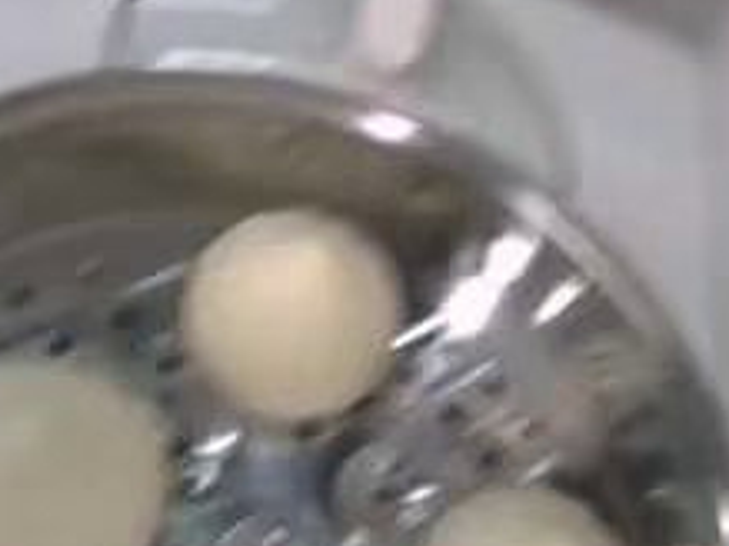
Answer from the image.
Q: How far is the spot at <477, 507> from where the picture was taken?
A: 367 mm
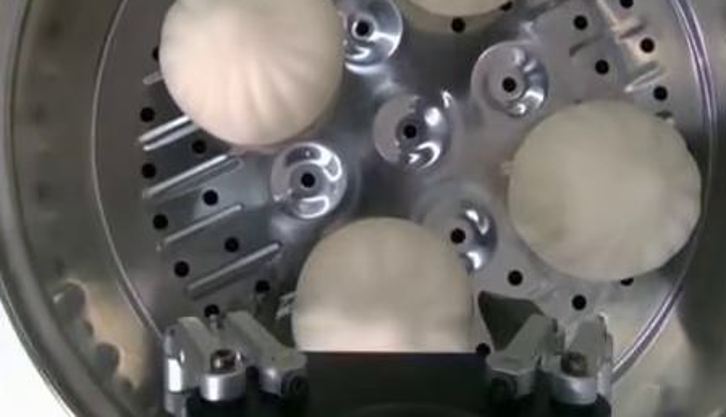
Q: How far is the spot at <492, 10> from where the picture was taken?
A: 238 mm
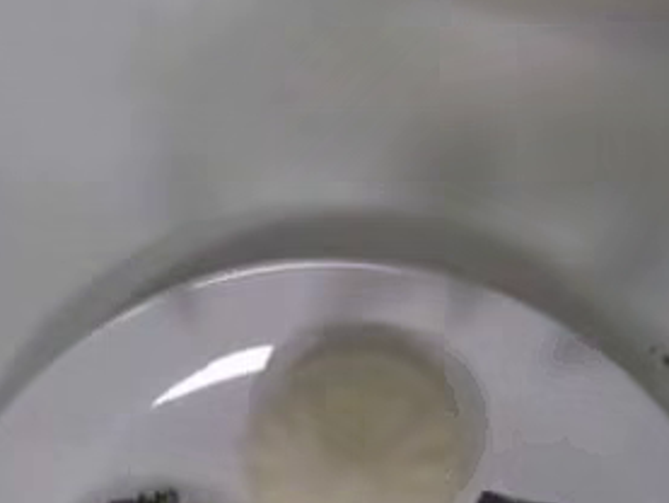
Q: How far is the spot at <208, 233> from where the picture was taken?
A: 316 mm
